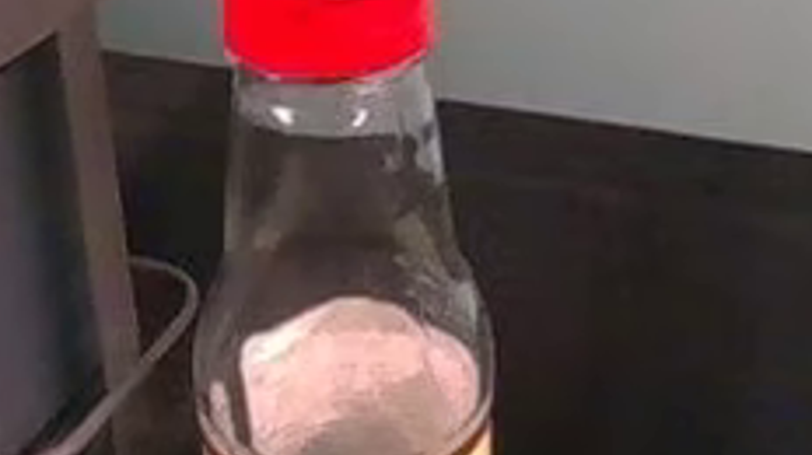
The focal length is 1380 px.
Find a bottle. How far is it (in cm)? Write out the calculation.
Location: (344, 358)
Opposite edges: (197, 343), (491, 343)
Apparent size = 491 − 197 = 294 px
Physical size ≈ 4.5 cm
Distance from the camera = focal length × physical size / apparent size = 1380 × 4.5 / 294 = 21.1 cm
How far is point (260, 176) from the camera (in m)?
0.194
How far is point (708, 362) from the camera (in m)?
0.366
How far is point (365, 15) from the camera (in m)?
0.178
